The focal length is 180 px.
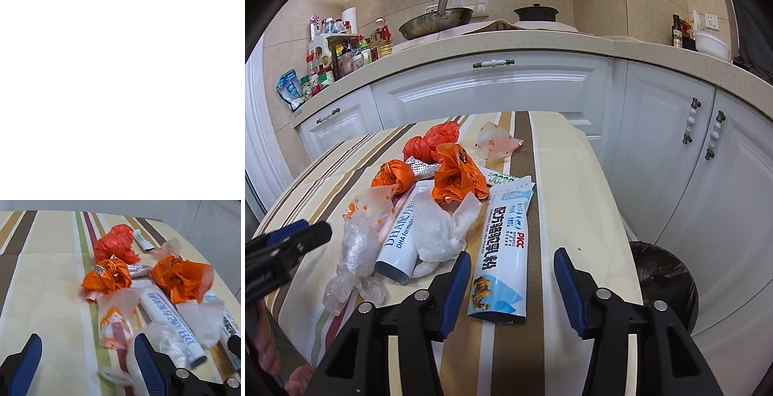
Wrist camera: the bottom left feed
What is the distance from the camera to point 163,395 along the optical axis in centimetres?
7.2

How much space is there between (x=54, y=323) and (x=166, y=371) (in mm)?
127

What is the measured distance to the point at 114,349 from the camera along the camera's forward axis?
6.72 inches

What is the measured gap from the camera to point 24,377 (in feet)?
0.259

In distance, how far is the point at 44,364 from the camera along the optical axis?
14.1 centimetres

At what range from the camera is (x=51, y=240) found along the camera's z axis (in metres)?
0.293

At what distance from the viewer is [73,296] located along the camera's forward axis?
20.9 cm

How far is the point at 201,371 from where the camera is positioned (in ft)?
0.559

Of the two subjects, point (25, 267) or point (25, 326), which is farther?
point (25, 267)

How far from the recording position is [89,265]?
26.0cm

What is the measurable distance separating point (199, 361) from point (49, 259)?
0.232 m

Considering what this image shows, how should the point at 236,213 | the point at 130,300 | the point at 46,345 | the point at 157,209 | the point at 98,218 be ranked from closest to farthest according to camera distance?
1. the point at 46,345
2. the point at 130,300
3. the point at 98,218
4. the point at 236,213
5. the point at 157,209

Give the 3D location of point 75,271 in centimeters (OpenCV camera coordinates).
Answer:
(-6.1, -3.6, 24.3)

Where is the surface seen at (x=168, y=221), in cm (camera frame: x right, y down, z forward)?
(22.8, -33.9, 76.9)

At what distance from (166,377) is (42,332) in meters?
0.128

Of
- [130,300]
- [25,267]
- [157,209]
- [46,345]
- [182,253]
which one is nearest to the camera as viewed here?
[46,345]

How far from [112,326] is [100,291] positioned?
0.062 metres

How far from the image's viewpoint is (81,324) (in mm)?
182

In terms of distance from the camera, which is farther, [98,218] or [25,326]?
[98,218]

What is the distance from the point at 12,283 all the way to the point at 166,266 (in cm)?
19.8

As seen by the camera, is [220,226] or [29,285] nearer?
[29,285]

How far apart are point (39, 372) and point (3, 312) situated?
7.9 centimetres

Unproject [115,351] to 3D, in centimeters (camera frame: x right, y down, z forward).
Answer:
(-0.4, 5.0, 17.0)
